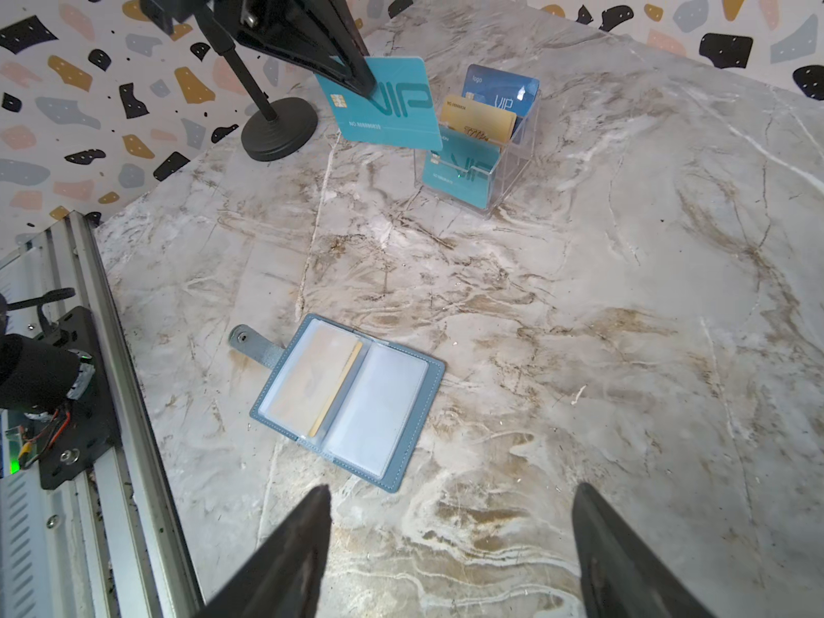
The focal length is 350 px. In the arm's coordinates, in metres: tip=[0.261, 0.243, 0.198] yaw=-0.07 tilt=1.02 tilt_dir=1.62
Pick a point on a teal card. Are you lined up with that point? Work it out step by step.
Teal card: pixel (392, 119)
Spot straight below the gripper: (496, 518)
Error right in the image ≈ -0.042 m
Error up in the image ≈ 0.220 m
Image right, in the arm's axes = (cos(yaw), sin(yaw)) = (cos(-0.07), sin(-0.07)) = (0.998, -0.070)
Image up, in the arm's axes = (-sin(yaw), cos(yaw)) = (0.070, 0.998)
Move = error right × image right + error up × image up = -0.042 × (0.998, -0.070) + 0.220 × (0.070, 0.998) = (-0.027, 0.223) m
Target = tip + move = (0.261, 0.243) + (-0.027, 0.223) = (0.234, 0.466) m
Length of the move = √((-0.027)² + 0.223²) = 0.225 m
Lined up (within 0.02 m)? 0.225 ≥ 0.02, so no
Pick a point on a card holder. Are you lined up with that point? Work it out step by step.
Card holder: pixel (371, 426)
Spot straight below the gripper: (496, 518)
Error right in the image ≈ -0.097 m
Error up in the image ≈ 0.063 m
Image right, in the arm's axes = (cos(yaw), sin(yaw)) = (cos(-0.07), sin(-0.07)) = (0.998, -0.070)
Image up, in the arm's axes = (-sin(yaw), cos(yaw)) = (0.070, 0.998)
Move = error right × image right + error up × image up = -0.097 × (0.998, -0.070) + 0.063 × (0.070, 0.998) = (-0.092, 0.070) m
Target = tip + move = (0.261, 0.243) + (-0.092, 0.070) = (0.169, 0.313) m
Length of the move = √((-0.092)² + 0.070²) = 0.116 m
Lined up (within 0.02 m)? 0.116 ≥ 0.02, so no
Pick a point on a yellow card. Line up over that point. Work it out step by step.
Yellow card: pixel (470, 117)
Spot straight below the gripper: (496, 518)
Error right in the image ≈ 0.005 m (as if seen from straight overhead; perspective puts the point's pixel left of the landing spot)
Error up in the image ≈ 0.344 m
Image right, in the arm's axes = (cos(yaw), sin(yaw)) = (cos(-0.07), sin(-0.07)) = (0.998, -0.070)
Image up, in the arm's axes = (-sin(yaw), cos(yaw)) = (0.070, 0.998)
Move = error right × image right + error up × image up = 0.005 × (0.998, -0.070) + 0.344 × (0.070, 0.998) = (0.029, 0.343) m
Target = tip + move = (0.261, 0.243) + (0.029, 0.343) = (0.290, 0.586) m
Length of the move = √(0.029² + 0.343²) = 0.344 m
Lined up already (within 0.02 m)? 0.344 ≥ 0.02, so no
